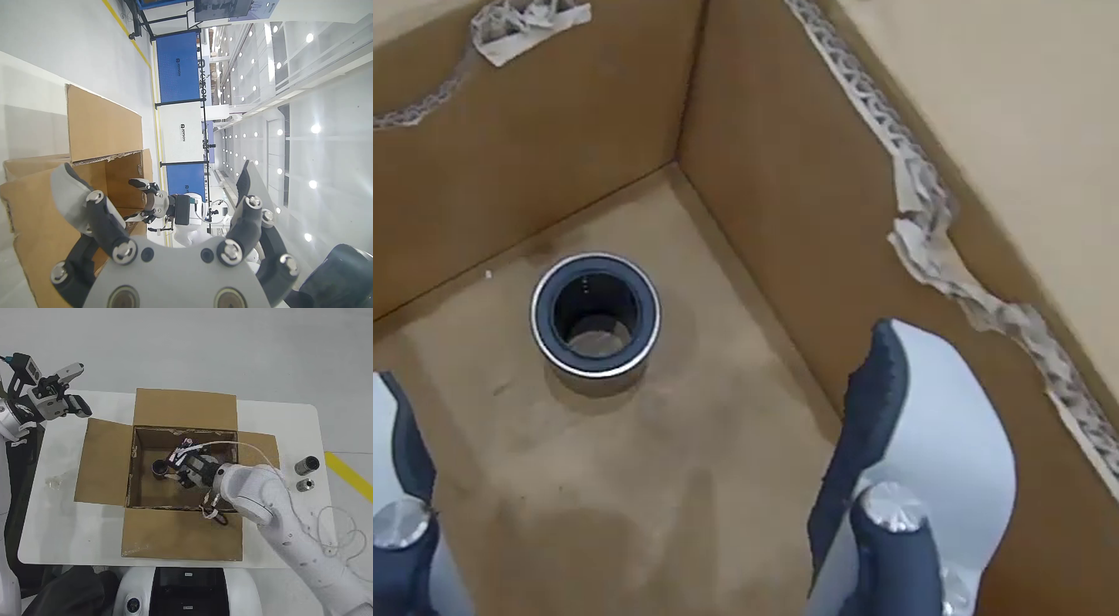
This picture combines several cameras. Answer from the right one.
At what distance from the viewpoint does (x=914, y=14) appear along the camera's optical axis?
7.25 inches

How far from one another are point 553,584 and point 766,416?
0.130m

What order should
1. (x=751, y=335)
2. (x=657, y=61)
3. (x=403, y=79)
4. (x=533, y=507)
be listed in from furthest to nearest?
(x=751, y=335) > (x=533, y=507) > (x=657, y=61) > (x=403, y=79)

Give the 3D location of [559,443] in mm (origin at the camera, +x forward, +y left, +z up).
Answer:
(278, 93, -66)

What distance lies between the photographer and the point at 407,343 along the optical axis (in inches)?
10.82

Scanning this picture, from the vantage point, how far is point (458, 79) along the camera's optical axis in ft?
0.585

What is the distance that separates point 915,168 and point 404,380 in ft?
0.803

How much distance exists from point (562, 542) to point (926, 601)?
0.232 m

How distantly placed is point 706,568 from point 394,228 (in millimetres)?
205

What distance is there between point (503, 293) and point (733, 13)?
171 millimetres

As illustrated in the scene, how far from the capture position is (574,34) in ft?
0.635

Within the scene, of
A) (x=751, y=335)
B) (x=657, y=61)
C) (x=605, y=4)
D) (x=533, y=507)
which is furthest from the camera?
(x=751, y=335)

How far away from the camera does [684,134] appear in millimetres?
304

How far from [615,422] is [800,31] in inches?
7.42

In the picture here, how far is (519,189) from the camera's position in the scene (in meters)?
0.255

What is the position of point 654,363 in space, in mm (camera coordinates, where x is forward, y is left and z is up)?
(298, 49, -28)

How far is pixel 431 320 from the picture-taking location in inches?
11.03

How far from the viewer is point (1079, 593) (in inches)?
8.02

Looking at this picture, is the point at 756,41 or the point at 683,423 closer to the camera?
the point at 756,41

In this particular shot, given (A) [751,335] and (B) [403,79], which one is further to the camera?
(A) [751,335]

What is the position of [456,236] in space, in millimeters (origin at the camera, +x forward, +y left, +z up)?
(255, 131, 32)

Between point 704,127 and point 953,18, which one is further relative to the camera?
point 704,127

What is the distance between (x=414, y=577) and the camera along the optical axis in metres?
0.073
